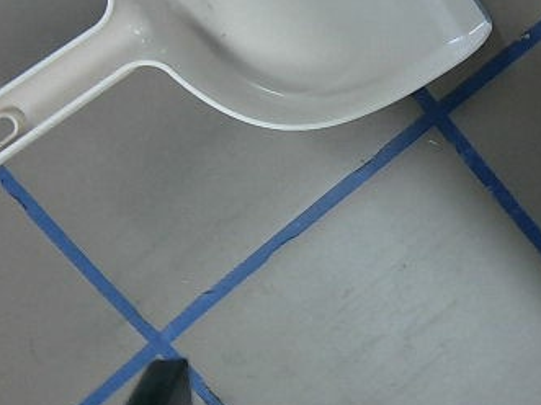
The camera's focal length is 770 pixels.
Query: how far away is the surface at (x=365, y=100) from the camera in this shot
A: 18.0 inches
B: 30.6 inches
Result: A
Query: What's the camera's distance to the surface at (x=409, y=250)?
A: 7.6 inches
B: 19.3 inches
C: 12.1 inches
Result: B
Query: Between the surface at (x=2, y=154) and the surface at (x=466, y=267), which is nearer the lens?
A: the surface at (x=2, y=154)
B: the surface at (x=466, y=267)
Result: A
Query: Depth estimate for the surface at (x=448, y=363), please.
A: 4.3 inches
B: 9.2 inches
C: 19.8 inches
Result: C
